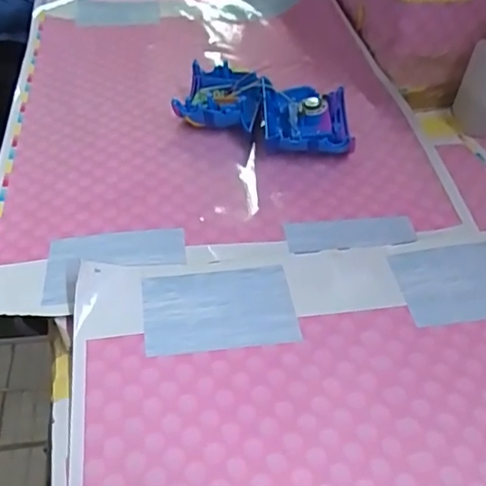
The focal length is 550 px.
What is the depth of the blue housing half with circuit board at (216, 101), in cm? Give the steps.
Endpoints: (171, 101), (262, 100)
Physical size: about 9.2 cm
Apparent size = sqrt((262 - 171)^2 + (101 - 100)^2) = 91 px
Distance from the camera = focal length * physical size / apparent size = 550 * 9.2 / 91 = 55.6 cm
